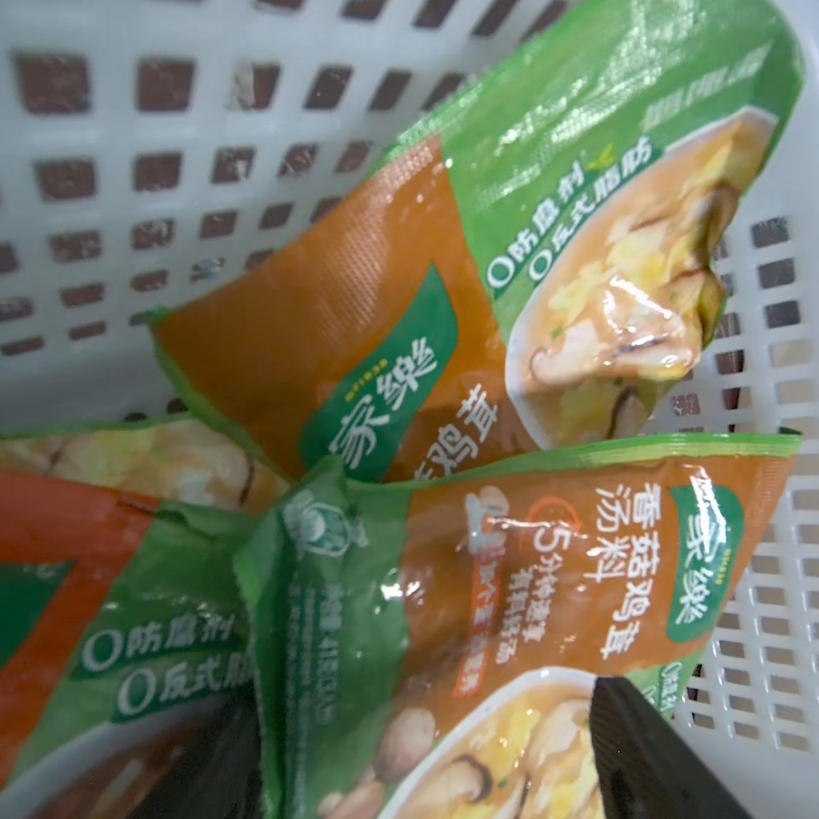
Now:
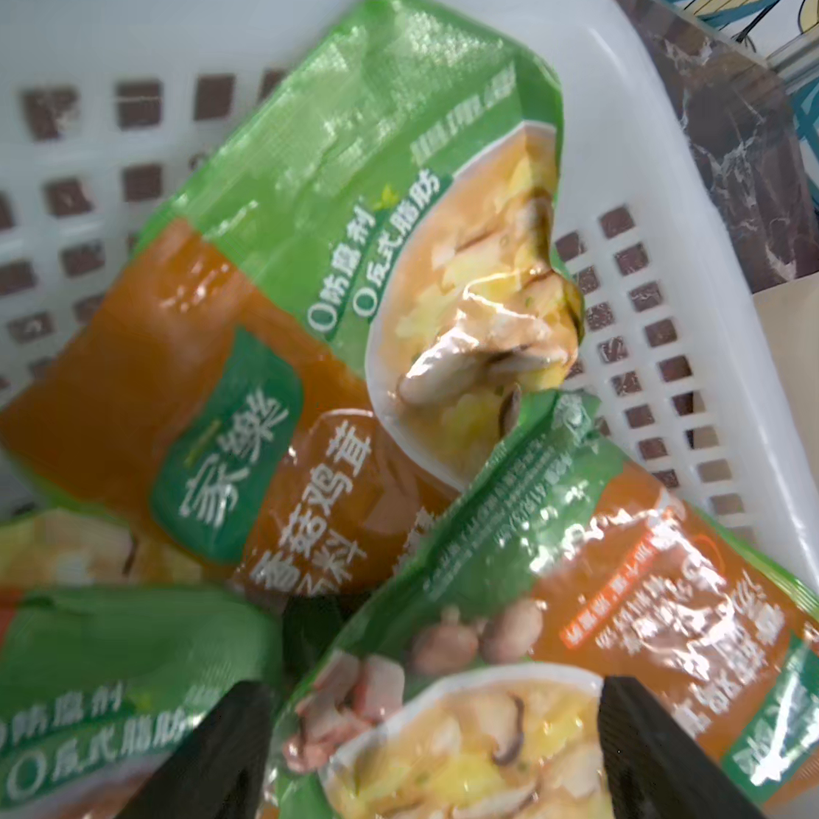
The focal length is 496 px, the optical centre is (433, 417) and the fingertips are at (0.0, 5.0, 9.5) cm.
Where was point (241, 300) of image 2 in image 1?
[445, 239]
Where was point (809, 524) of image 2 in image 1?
out of view
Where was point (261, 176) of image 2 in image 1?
[513, 109]
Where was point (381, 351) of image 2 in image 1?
[530, 320]
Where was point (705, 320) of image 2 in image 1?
out of view
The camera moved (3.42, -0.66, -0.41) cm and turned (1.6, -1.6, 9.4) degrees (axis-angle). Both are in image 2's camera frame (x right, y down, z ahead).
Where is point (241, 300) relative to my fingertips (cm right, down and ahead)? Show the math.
In image 1: (445, 239)
Lens distortion: small
Without the rotation = (445, 239) rotated by (-1.6, 1.6, -9.4) degrees = (431, 254)
Parallax in x = 431 - 241 = 190 px
Pixels from centre = 431 - 433 = -2 px
Depth = (focal length · move right - pixels from centre · move ahead) / parallax = (496 · 3.42 - (-2) · (-0.41)) / 190 = (1696.32 - 0.82) / 190 = 1695.5 / 190 = 8.9 cm
Right of the camera = (x - centre x) · depth / focal length = (241 - 433) · 8.9 / 496 = -3.4 cm
Down from the camera = (y - centre y) · depth / focal length = (300 - 417) · 8.9 / 496 = -2.1 cm
From the fingertips = (right, down, depth) - fingertips = (-3.4, -2.1, 8.9) - (0.0, 5.0, 9.5) = (-3.4, -7.1, -0.6) cm
Between the fingers? no
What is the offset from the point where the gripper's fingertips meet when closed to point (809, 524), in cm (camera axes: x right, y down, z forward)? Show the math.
In image 1: out of view, so can't triangulate
Depth by eye ≈ 14.3 cm
Right of the camera ≈ 10.9 cm
Down from the camera ≈ 2.9 cm
From the fingertips = (right, down, depth) - fingertips = (10.9, 2.9, 14.3) - (0.0, 5.0, 9.5) = (10.9, -2.1, 4.8) cm
Between the fingers? no
